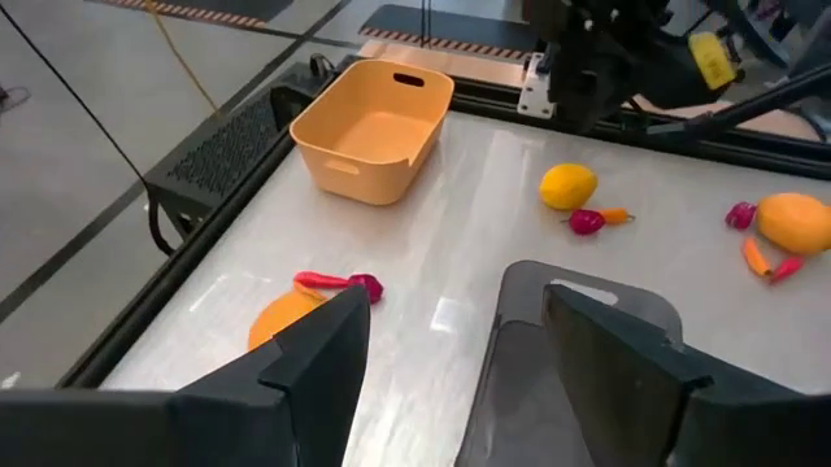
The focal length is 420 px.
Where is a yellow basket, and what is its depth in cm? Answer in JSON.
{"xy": [365, 131], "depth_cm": 59.6}
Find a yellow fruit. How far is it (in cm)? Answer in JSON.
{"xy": [569, 180], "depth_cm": 48.5}
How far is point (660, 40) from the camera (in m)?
0.287
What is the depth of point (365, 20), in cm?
310.6
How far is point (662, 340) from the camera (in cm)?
7.3
